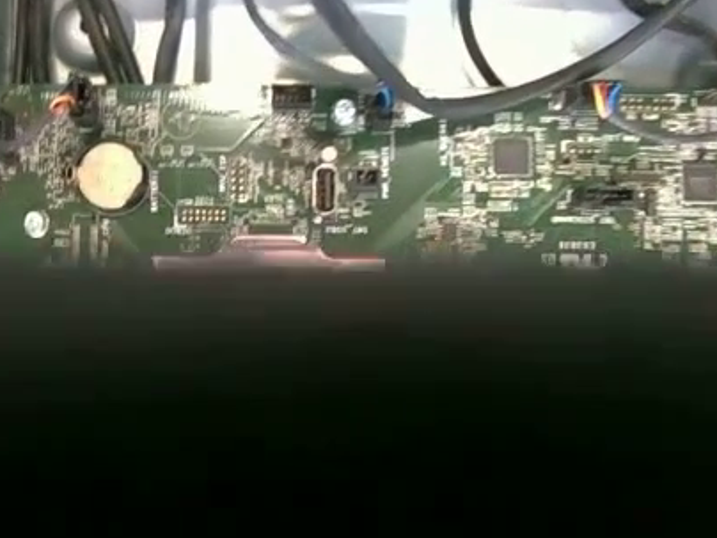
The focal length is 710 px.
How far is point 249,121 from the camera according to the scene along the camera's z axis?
21.7 centimetres

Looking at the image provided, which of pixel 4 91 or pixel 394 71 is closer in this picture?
pixel 394 71

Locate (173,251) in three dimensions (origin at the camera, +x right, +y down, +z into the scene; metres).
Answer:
(-0.057, -0.005, 0.211)

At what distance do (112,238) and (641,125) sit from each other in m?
0.166

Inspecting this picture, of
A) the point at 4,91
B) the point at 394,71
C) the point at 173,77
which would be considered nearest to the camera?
the point at 394,71

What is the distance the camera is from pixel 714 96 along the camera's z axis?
22.8cm

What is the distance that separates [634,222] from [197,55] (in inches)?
5.86

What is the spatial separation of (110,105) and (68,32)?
0.127ft

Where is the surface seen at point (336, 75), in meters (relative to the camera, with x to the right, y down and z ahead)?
(-0.008, -0.062, 0.229)

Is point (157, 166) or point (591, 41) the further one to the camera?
point (591, 41)

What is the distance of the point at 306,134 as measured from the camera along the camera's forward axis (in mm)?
218

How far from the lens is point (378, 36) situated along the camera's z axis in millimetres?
236

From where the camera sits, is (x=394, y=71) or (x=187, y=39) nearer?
(x=394, y=71)

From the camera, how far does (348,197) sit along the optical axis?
0.217 m

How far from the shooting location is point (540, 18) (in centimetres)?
24.1

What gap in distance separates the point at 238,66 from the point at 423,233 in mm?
83

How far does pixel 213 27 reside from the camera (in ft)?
0.765

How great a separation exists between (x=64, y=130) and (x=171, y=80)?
4.0 centimetres

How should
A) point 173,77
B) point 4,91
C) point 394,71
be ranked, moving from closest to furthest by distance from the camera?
point 394,71 → point 4,91 → point 173,77

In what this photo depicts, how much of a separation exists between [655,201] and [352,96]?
0.098 meters

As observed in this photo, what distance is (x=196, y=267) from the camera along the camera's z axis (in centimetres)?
21.1

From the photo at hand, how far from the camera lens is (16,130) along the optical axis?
210 mm

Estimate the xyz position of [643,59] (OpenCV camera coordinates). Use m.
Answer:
(0.092, -0.068, 0.240)
